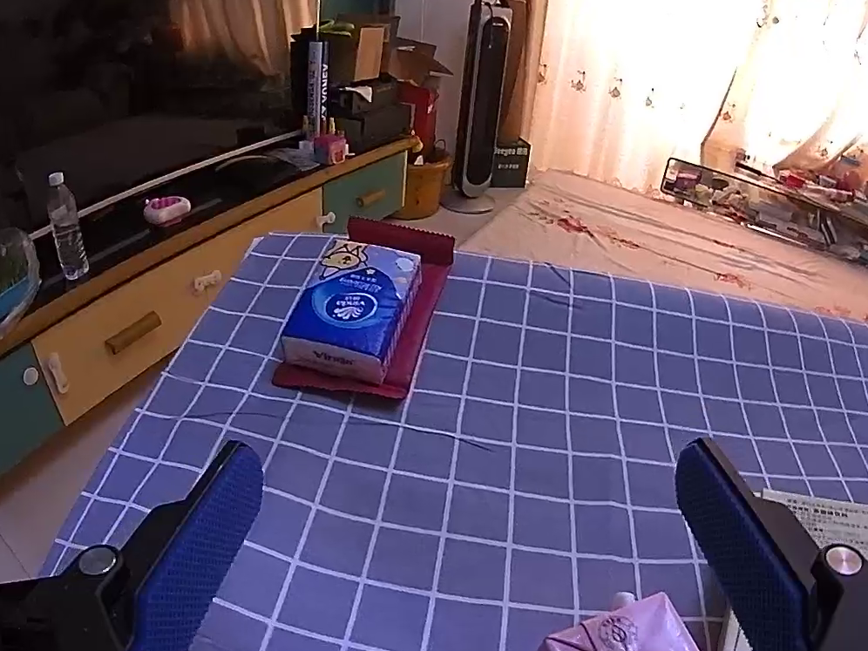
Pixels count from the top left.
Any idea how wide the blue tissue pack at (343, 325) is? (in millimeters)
roughly 54mm
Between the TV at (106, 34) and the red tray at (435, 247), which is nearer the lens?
the red tray
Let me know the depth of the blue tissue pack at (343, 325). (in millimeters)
roughly 248mm
